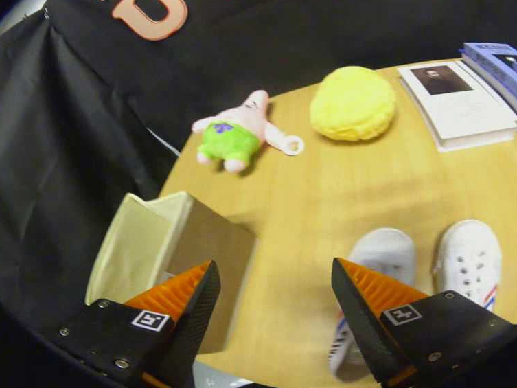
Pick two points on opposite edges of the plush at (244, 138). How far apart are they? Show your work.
True size ~ 19.0 cm
Endpoints: (198, 161), (273, 124)
Apparent size = sqrt((273 - 198)**2 + (161 - 124)**2) = 84 px
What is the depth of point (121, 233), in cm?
32.0
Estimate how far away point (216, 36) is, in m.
0.590
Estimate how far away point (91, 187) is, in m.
0.694
